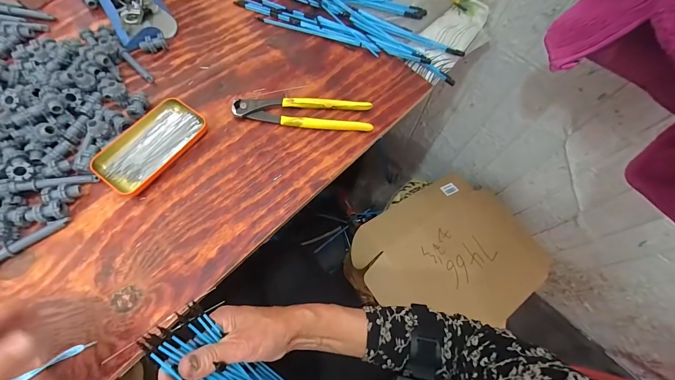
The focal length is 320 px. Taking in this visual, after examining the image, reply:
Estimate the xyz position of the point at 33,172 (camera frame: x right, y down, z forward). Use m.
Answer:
(-0.379, -0.021, 0.397)

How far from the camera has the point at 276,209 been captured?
42.3cm

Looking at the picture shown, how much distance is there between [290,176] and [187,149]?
0.496ft

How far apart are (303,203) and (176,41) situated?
1.187 ft

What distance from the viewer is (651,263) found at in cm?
77.4

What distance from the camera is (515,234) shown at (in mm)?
793

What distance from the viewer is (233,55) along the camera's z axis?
53.2 cm

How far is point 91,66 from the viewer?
0.472 metres

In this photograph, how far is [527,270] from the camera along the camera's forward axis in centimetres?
77.8

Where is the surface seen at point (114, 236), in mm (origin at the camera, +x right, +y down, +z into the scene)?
(-279, 59, 398)

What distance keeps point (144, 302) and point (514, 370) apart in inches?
15.48

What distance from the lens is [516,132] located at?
2.471 ft

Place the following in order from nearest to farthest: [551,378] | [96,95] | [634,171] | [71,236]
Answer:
1. [551,378]
2. [71,236]
3. [96,95]
4. [634,171]

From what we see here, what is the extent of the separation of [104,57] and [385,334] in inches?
21.64

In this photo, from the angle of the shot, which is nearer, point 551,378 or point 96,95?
point 551,378

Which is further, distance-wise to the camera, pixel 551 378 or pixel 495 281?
pixel 495 281

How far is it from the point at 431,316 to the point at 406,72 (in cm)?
38.9

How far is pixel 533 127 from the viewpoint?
0.720 metres

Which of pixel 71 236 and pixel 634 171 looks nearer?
pixel 71 236

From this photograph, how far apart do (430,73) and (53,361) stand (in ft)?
2.133

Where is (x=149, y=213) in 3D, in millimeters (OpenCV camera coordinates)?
(-244, 31, 411)

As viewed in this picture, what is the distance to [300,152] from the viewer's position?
46.2 centimetres

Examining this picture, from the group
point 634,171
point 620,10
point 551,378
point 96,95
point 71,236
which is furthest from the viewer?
point 634,171
